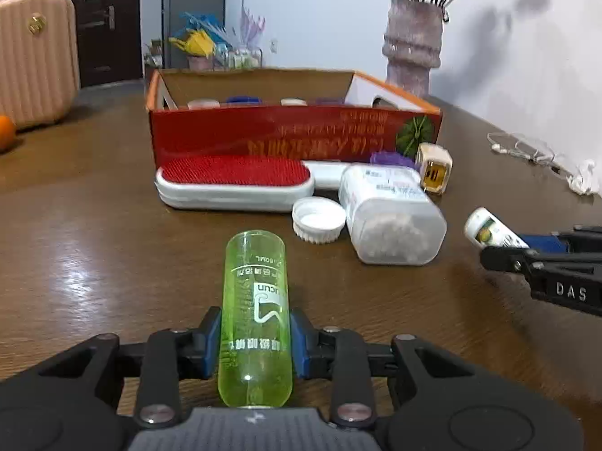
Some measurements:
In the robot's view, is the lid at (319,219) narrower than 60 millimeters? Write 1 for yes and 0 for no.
1
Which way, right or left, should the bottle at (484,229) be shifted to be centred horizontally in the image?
left
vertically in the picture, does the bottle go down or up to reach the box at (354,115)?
up
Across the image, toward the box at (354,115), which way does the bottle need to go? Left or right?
left
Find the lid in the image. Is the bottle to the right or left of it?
right
